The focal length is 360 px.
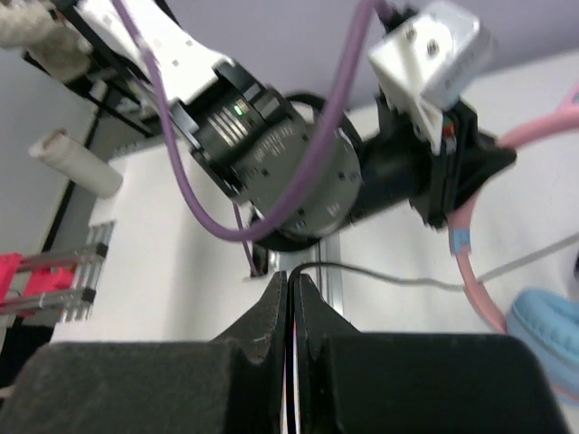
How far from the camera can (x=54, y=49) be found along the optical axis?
132.6cm

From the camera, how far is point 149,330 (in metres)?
0.667

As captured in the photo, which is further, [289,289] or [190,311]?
[190,311]

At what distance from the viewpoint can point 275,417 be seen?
6.1 cm

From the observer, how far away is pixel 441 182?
0.790 ft

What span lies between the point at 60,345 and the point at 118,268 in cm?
83.2

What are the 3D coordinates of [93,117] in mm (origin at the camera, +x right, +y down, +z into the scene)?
(-1424, -723, 2505)

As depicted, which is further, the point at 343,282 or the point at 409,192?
the point at 343,282

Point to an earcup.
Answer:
(543,334)

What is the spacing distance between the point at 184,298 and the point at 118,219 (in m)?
0.319

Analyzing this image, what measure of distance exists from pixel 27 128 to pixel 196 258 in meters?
1.978

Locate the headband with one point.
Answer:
(472,280)

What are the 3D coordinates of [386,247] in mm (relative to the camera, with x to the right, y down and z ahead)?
(151, 45, 580)

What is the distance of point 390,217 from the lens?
60.4 centimetres

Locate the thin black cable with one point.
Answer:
(362,269)

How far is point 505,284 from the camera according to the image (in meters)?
0.490

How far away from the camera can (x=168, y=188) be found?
0.838 m

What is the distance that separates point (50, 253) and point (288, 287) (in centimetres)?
91.9

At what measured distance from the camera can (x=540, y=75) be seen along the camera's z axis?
62.2cm

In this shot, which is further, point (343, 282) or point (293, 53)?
point (293, 53)
